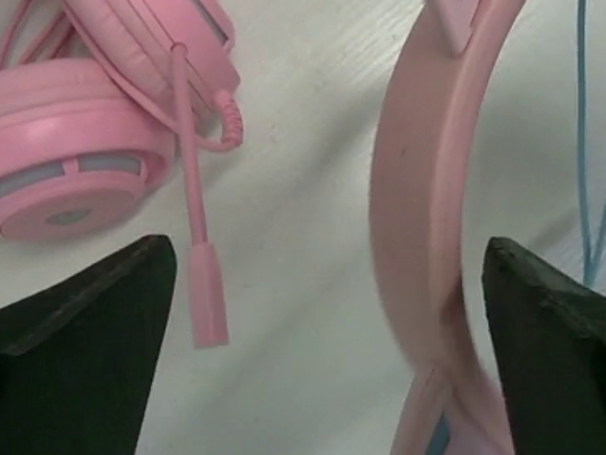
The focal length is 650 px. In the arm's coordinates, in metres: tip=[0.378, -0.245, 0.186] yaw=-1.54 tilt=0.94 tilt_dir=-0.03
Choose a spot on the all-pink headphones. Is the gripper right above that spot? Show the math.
All-pink headphones: pixel (50, 149)
Spot straight below the gripper: (311, 229)
Error right in the picture: about -0.094 m
Error up in the picture: about 0.032 m
Picture right, in the arm's axes = (cos(yaw), sin(yaw)) = (cos(-1.54), sin(-1.54)) = (0.031, -1.000)
Picture up, in the arm's axes = (-sin(yaw), cos(yaw)) = (1.000, 0.031)
Move = error right * picture right + error up * picture up = -0.094 * (0.031, -1.000) + 0.032 * (1.000, 0.031) = (0.029, 0.095) m
Goal = tip + move = (0.378, -0.245) + (0.029, 0.095) = (0.407, -0.150) m
Length of the move = sqrt(0.029^2 + 0.095^2) = 0.099 m
Lined up (within 0.02 m)? 0.099 >= 0.02, so no
